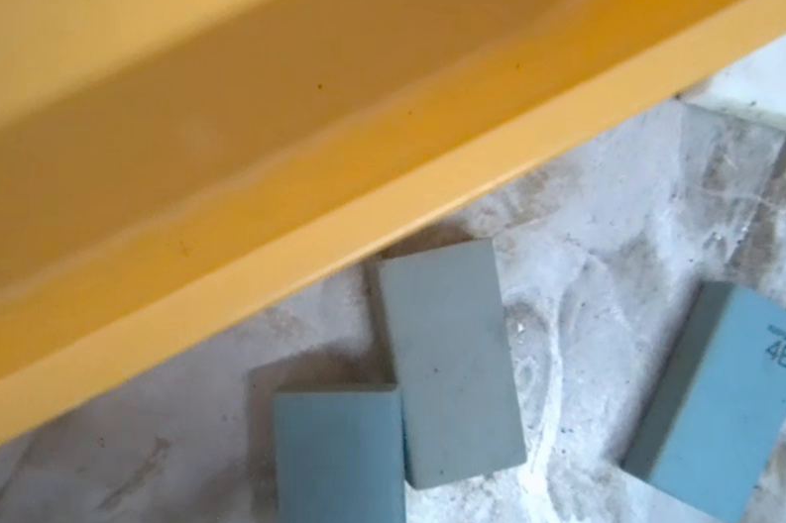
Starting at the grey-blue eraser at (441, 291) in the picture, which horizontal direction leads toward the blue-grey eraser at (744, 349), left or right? right
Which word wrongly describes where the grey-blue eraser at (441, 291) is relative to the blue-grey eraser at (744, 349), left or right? right
